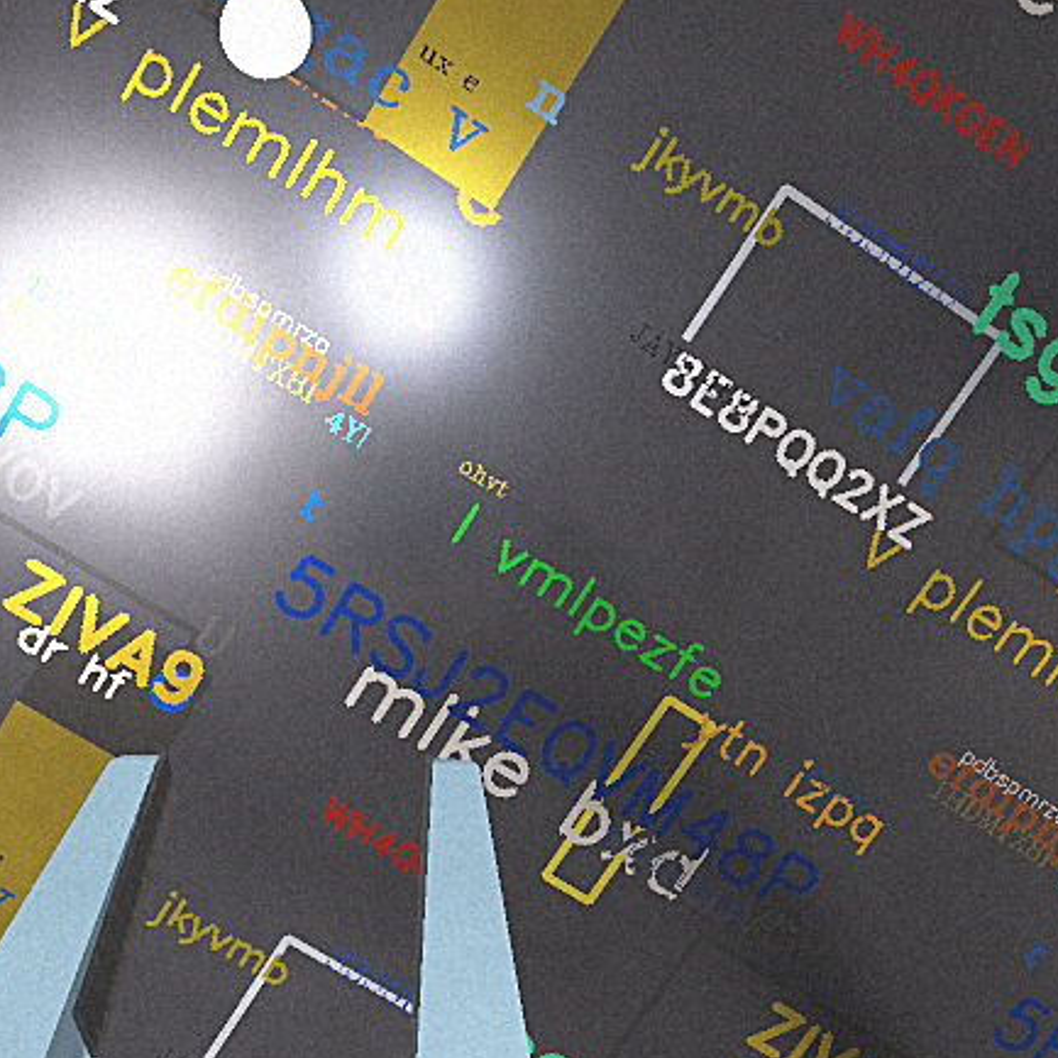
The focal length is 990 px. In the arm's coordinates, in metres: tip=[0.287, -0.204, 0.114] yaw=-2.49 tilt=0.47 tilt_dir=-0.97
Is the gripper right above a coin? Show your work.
Coin: at (265, 30)
Going straight down, the gripper lands at: (388, 520)
Error right in the image ≈ -0.033 m
Error up in the image ≈ 0.132 m
Image right, in the arm's axes = (cos(yaw), sin(yaw)) = (cos(-2.49), sin(-2.49)) = (-0.795, -0.606)
Image up, in the arm's axes = (-sin(yaw), cos(yaw)) = (0.606, -0.795)
Move = error right × image right + error up × image up = -0.033 × (-0.795, -0.606) + 0.132 × (0.606, -0.795) = (0.106, -0.085) m
Goal = tip + move = (0.287, -0.204) + (0.106, -0.085) = (0.393, -0.289) m
Length of the move = √(0.106² + (-0.085)²) = 0.136 m
Lined up (within 0.02 m)? 0.136 ≥ 0.02, so no
